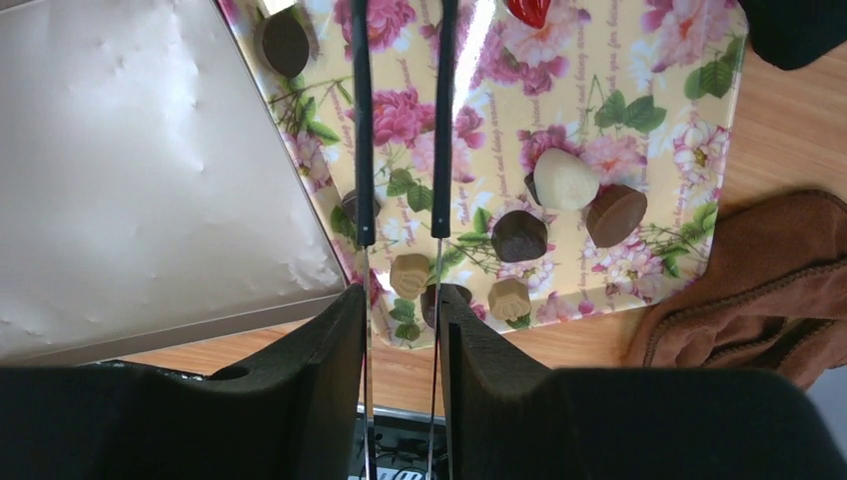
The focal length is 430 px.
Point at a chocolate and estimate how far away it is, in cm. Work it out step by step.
Pixel: (618, 209)
Edges: (591, 238), (638, 191)
Apparent size = sqrt((638 - 591)^2 + (238 - 191)^2) = 66 px
Physical size ≈ 3.5 cm
Depth = focal length * physical size / apparent size = 430 * 3.5 / 66 = 22.8 cm
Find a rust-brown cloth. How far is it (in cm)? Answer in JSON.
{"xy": [768, 242], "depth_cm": 24.3}
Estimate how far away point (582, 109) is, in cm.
21.4
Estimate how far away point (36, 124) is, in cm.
21.6
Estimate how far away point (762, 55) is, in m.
0.18
